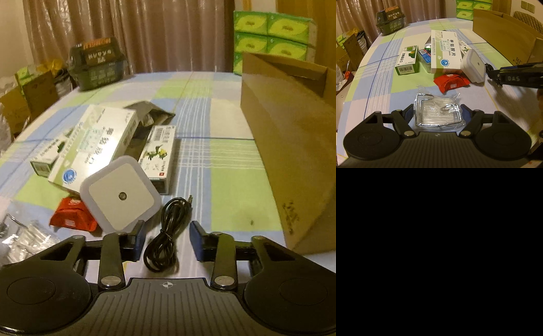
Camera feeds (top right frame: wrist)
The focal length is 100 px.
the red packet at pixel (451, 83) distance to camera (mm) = 196
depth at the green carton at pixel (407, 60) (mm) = 235
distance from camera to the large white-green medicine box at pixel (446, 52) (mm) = 209
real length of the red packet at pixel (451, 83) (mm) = 61
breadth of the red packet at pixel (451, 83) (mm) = 32
